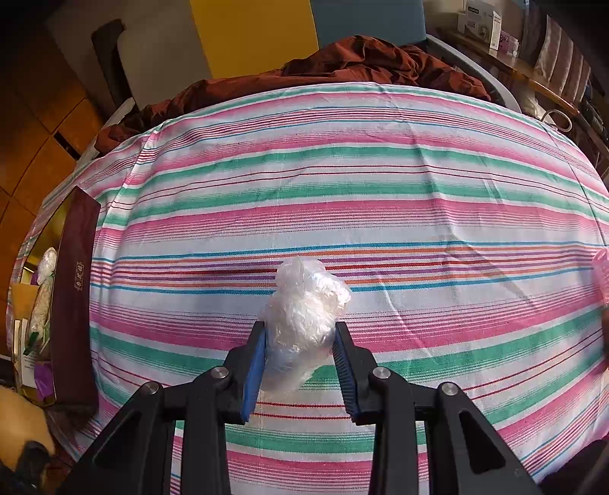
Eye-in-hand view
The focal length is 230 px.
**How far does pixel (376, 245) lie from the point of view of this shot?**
6.0 inches

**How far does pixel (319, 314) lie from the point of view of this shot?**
4.2 inches

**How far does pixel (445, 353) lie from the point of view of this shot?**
4.7 inches

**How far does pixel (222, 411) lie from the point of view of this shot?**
2.4 inches

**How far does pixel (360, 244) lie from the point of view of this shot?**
6.1 inches

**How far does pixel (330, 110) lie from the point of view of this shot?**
8.7 inches

